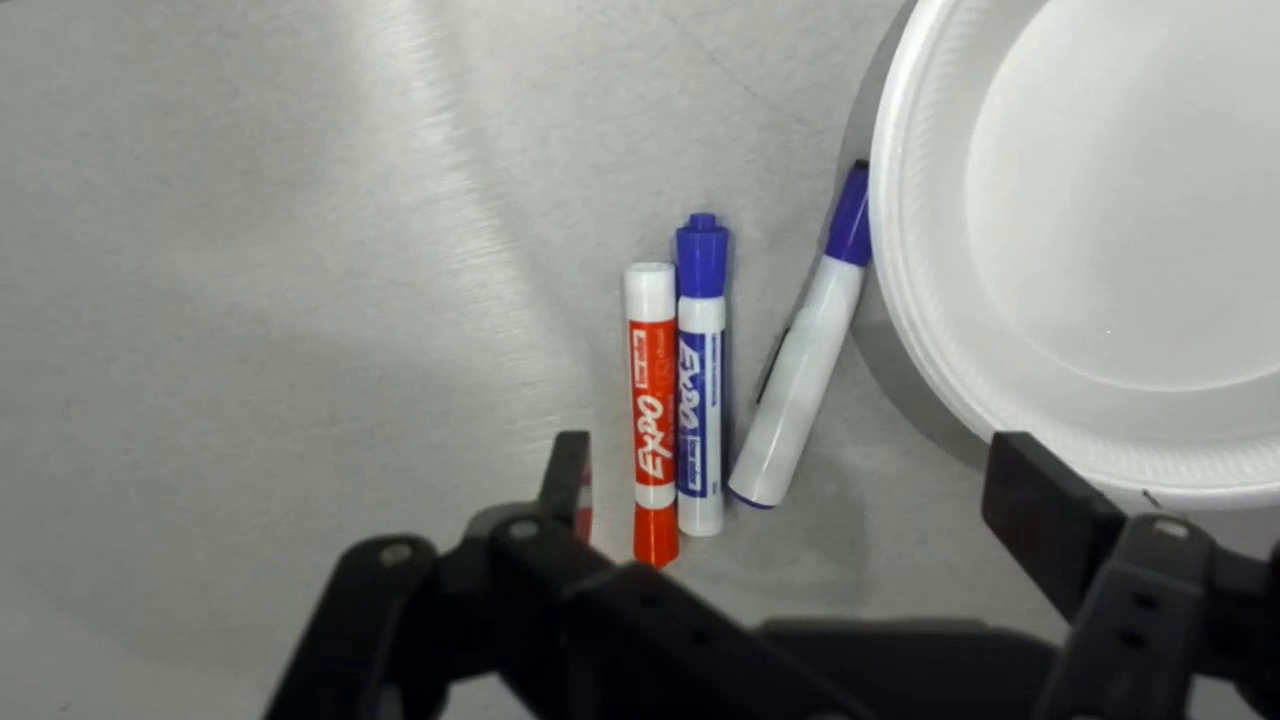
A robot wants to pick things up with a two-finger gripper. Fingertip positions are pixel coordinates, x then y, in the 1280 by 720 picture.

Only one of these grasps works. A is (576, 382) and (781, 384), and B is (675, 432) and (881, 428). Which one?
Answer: A

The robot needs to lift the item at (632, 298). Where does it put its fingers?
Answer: [[608, 395], [751, 397]]

